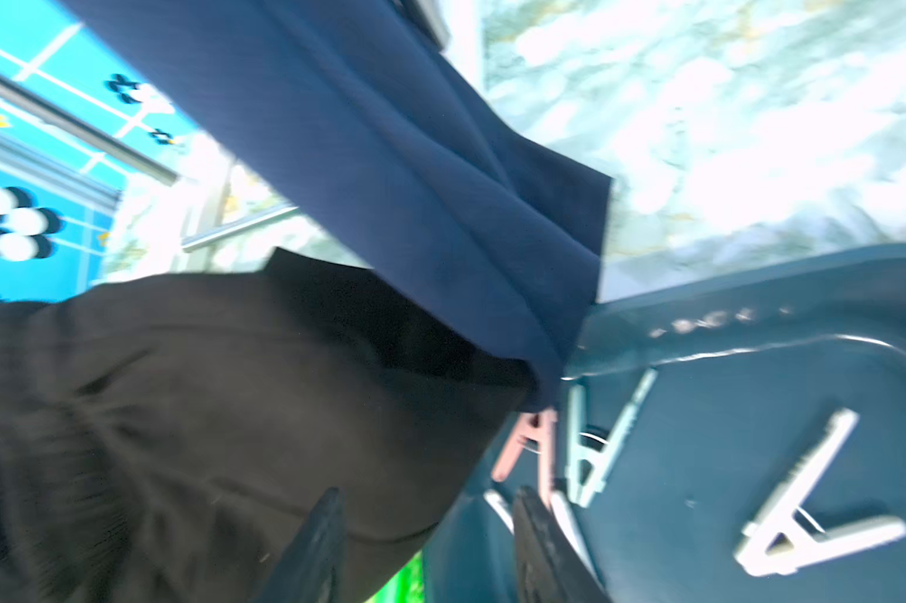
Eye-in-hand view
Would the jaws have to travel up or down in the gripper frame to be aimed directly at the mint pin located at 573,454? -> down
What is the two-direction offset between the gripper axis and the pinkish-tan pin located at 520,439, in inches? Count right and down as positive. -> +2.4, +3.7
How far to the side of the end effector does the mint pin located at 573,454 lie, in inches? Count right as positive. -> +3.4
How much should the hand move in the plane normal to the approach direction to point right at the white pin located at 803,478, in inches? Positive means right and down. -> +6.7, +2.5
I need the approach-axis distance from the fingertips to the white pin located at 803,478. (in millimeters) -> 60
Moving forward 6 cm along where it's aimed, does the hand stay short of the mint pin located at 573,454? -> yep
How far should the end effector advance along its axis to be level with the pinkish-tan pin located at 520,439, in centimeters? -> 10.9
